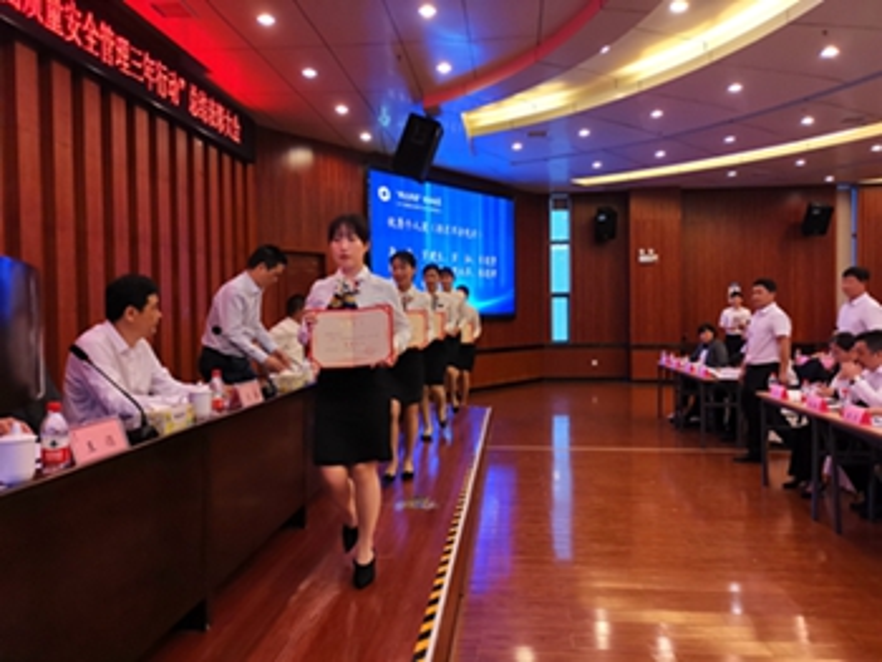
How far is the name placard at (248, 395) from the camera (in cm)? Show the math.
Edges: (232, 398), (262, 391)
Physical size across the view ≈ 14.4 cm
Size in pixels = √((262 − 232)² + (398 − 391)²) = 31 px
Focal length ≈ 690 px
Distance from the camera = focal length × physical size ÷ size in pixels = 690 × 14.4 ÷ 31 = 320.5 cm
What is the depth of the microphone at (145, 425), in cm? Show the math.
Edges: (73, 342), (138, 443)
Physical size across the view ≈ 41.1 cm
Size in pixels = √((138 − 73)² + (443 − 342)²) = 120 px
Distance from the camera = focal length × physical size ÷ size in pixels = 690 × 41.1 ÷ 120 = 236.3 cm
